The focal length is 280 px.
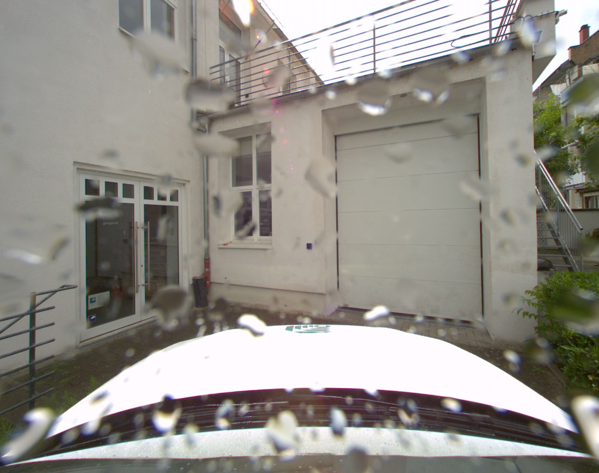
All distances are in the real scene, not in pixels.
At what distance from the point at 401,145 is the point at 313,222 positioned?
2.12m

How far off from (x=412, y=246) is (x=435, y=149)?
5.66ft

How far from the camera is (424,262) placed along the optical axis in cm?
486

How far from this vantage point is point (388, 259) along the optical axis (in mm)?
5101

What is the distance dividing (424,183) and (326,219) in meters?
1.84

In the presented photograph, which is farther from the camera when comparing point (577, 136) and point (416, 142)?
point (577, 136)

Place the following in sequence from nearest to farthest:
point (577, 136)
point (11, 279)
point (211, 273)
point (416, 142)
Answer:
point (11, 279) → point (416, 142) → point (211, 273) → point (577, 136)

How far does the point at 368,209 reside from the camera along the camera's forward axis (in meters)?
5.23

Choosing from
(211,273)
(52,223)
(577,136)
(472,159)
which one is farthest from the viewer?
(577,136)

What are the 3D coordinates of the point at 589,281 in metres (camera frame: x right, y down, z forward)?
(2.61, 0.40, 2.45)

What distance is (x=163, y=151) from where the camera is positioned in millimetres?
5164

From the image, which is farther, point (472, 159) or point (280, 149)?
point (280, 149)

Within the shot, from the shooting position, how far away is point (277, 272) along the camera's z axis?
5312 millimetres

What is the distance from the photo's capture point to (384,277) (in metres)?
5.13

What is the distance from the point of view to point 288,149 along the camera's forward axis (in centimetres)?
512

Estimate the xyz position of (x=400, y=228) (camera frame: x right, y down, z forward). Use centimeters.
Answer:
(184, -14, 497)

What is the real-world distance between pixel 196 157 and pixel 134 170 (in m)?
1.47

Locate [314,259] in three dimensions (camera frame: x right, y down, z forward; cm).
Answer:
(27, 40, 496)

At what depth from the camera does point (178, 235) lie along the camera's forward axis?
5655mm

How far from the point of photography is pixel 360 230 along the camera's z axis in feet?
17.4

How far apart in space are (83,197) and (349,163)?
447cm

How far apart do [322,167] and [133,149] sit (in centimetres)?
324

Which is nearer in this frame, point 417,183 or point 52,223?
point 52,223
